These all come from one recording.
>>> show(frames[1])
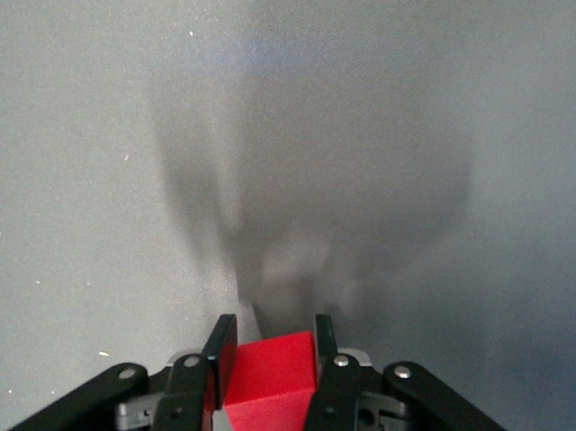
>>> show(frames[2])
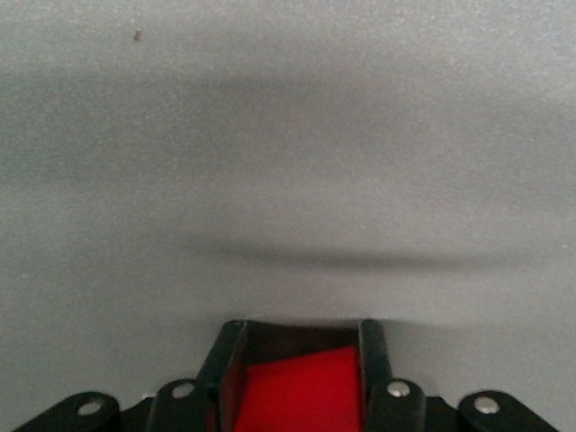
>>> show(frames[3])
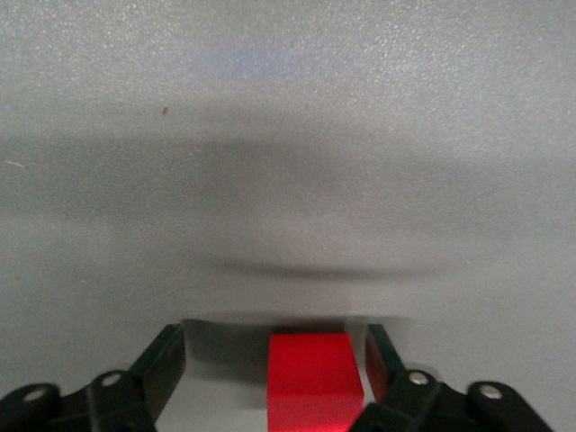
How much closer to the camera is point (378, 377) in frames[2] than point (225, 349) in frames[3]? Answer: 1.1 in
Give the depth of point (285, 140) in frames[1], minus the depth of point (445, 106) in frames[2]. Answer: 0.9 in
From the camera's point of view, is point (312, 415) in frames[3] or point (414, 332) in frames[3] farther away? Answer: Point (414, 332) in frames[3]
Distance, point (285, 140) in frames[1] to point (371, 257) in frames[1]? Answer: 2.8 in
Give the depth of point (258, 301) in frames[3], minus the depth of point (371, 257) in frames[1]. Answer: -0.9 in
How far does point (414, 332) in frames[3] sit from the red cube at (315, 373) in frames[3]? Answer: 2.0 in
